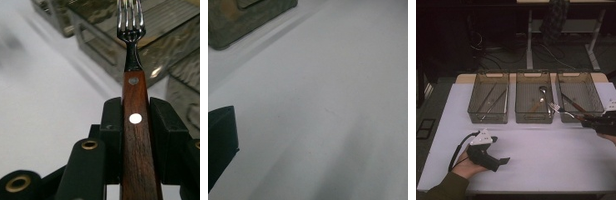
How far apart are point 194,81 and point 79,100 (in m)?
0.154

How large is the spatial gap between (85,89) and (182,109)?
13.8cm

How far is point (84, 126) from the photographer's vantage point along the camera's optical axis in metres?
0.248

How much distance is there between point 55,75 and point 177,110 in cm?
19.2

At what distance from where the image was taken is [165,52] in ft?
0.779

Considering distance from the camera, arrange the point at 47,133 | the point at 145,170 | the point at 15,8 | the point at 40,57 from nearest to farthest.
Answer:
1. the point at 145,170
2. the point at 47,133
3. the point at 40,57
4. the point at 15,8

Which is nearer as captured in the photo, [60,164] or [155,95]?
[60,164]

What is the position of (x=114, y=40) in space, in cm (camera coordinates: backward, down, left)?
(-21.8, -6.6, -1.7)

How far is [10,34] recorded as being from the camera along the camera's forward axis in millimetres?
405

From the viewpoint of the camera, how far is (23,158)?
23.5 cm

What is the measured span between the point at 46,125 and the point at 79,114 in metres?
0.043

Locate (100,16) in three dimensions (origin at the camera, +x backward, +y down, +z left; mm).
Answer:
(-335, -140, -1)

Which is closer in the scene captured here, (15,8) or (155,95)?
(155,95)

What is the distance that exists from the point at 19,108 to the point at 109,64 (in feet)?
0.450

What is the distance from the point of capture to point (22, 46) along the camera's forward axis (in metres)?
0.373

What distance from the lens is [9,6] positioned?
18.95 inches

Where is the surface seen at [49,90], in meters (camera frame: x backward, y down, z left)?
(-0.294, -0.013, 0.072)

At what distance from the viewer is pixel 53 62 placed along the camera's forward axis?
0.331 m

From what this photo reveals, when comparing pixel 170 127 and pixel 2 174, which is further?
pixel 2 174

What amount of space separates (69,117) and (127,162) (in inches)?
7.77

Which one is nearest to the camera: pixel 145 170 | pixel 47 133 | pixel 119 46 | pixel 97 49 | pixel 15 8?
pixel 145 170

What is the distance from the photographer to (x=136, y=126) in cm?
7.7

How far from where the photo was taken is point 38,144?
243mm
